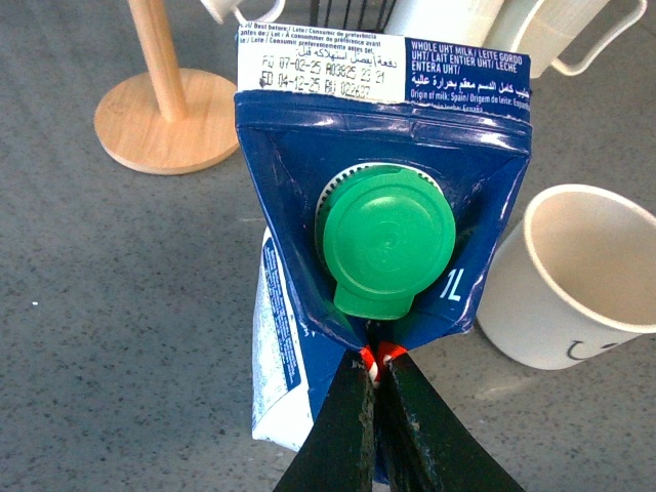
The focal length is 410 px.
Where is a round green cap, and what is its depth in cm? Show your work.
Pixel: (384, 241)
Edges: (365, 167), (408, 309)
Apparent size = √((408 − 365)² + (309 − 167)²) = 148 px
Physical size ≈ 3.4 cm
Depth = focal length × physical size ÷ apparent size = 410 × 3.4 ÷ 148 = 9.4 cm
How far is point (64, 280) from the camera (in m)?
0.27
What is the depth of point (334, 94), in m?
0.09
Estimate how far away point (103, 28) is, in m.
0.43
